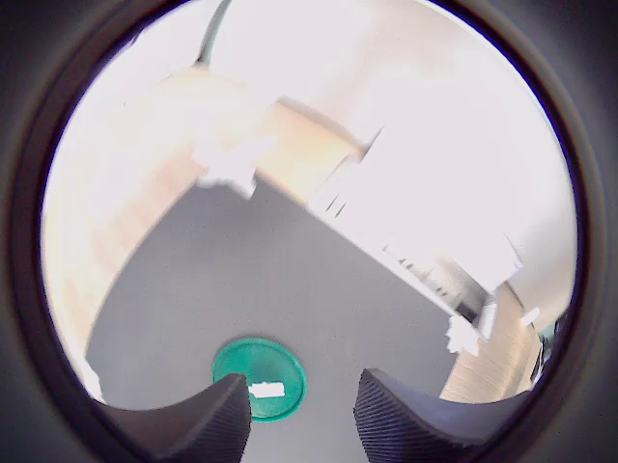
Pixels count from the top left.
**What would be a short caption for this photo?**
Gripper above a green disc

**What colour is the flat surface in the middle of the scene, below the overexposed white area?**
Grey

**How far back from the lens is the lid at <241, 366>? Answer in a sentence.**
That's 21.0 cm.

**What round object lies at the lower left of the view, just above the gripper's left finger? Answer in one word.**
Lid

